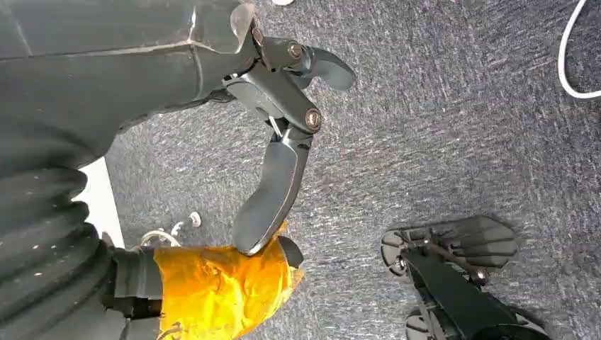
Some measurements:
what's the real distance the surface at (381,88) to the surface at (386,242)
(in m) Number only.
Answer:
0.315
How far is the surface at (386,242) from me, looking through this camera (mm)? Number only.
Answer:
634
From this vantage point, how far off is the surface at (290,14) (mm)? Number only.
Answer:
682
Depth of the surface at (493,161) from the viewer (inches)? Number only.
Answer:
20.7
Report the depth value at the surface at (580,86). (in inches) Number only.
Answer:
18.0
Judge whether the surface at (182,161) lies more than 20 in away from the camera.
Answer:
Yep.
